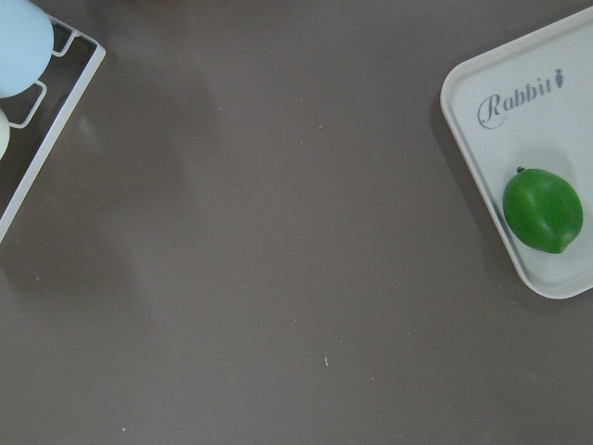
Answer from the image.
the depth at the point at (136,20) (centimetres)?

38.8 cm

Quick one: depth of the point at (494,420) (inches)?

14.6 in

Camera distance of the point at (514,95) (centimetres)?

38.0 cm

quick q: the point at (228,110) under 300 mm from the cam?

no

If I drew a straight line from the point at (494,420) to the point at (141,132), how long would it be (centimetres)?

39.9 cm

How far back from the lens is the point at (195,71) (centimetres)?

38.6 cm

